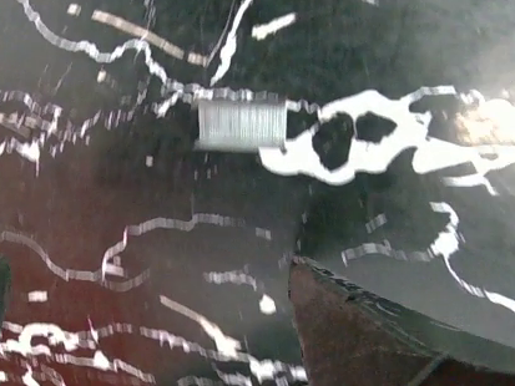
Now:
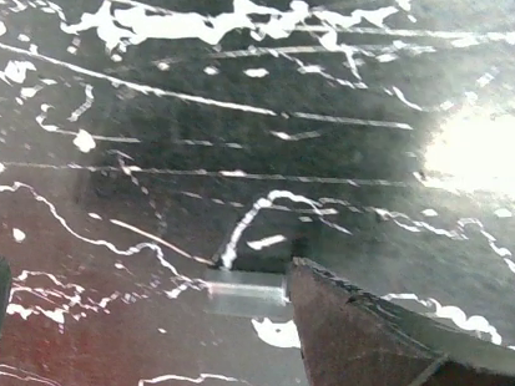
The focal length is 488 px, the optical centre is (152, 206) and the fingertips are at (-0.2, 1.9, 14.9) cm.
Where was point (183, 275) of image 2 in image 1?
[175, 81]
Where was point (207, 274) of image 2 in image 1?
[201, 78]
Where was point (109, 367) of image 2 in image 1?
[89, 215]
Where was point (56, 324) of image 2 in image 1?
[31, 164]
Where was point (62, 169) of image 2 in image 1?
out of view
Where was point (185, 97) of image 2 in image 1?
out of view
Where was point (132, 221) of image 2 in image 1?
[117, 10]
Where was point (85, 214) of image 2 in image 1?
[64, 8]
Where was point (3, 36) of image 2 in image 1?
out of view
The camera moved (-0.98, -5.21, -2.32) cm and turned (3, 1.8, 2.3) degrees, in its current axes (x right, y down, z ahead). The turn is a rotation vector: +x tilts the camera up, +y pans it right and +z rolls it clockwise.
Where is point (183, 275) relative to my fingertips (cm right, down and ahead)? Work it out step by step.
In image 1: (175, 81)
Lens distortion: small
With the camera's turn undone = (175, 81) rotated by (-3, -1.8, -2.3) degrees = (155, 107)
Disparity in y = 107 - 275 = -168 px
Pixels from centre = 107 - 206 = -99 px
Depth = (focal length * move down - pixels from centre * move ahead) / disparity = (488 * (-5.21) - (-99) * (-2.32)) / (-168) = (-2542.48 - 229.68) / (-168) = -2772.16 / (-168) = 16.5 cm
Right of the camera = (x - centre x) * depth / focal length = (183 - 152) * 16.5 / 488 = 1.0 cm
Down from the camera = (y - centre y) * depth / focal length = (275 - 206) * 16.5 / 488 = 2.3 cm
Offset = (right, down, depth) - fingertips = (1.0, 2.3, 16.5) - (-0.2, 1.9, 14.9) = (1.2, 0.4, 1.6) cm
If I closed now, would that point be between the fingertips? maybe
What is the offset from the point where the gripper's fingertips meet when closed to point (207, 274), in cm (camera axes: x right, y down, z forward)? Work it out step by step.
In image 1: (201, 78)
Lens distortion: small
With the camera's turn undone = (201, 78) rotated by (-3, -1.8, -2.3) degrees = (180, 104)
Disparity in y = 104 - 274 = -170 px
Pixels from centre = 104 - 206 = -102 px
Depth = (focal length * move down - pixels from centre * move ahead) / disparity = (488 * (-5.21) - (-102) * (-2.32)) / (-170) = (-2542.48 - 236.64) / (-170) = -2779.12 / (-170) = 16.3 cm
Right of the camera = (x - centre x) * depth / focal length = (207 - 152) * 16.3 / 488 = 1.8 cm
Down from the camera = (y - centre y) * depth / focal length = (274 - 206) * 16.3 / 488 = 2.3 cm
Offset = (right, down, depth) - fingertips = (1.8, 2.3, 16.3) - (-0.2, 1.9, 14.9) = (2.0, 0.4, 1.4) cm
If I closed now, would that point be between the fingertips? maybe
